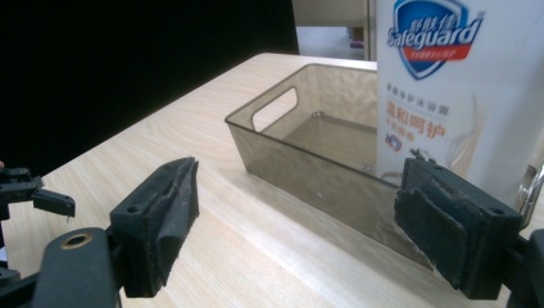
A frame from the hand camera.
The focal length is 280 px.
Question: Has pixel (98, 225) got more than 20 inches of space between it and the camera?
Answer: nope

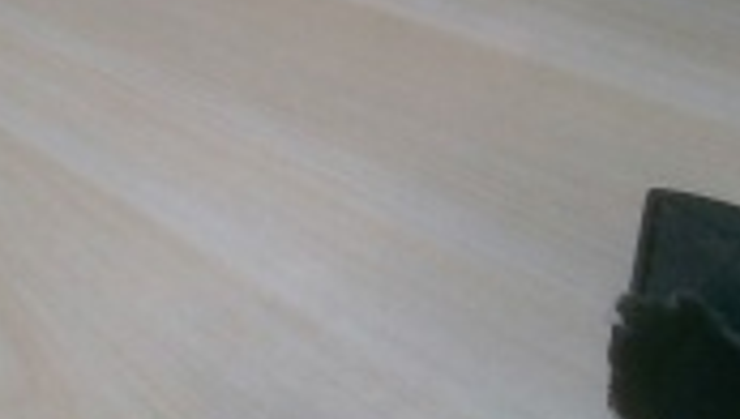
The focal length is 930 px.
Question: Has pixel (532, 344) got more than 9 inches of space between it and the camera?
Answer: nope

